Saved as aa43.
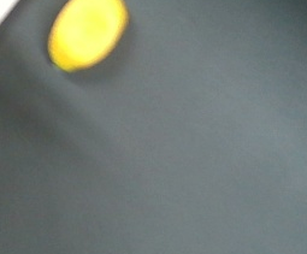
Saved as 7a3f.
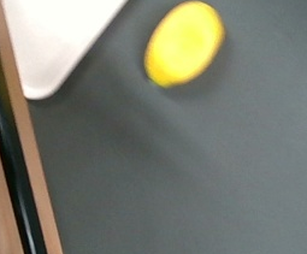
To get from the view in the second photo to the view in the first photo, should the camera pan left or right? right
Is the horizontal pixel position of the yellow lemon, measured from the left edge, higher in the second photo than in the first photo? yes
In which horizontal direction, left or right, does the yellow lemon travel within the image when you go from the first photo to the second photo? right
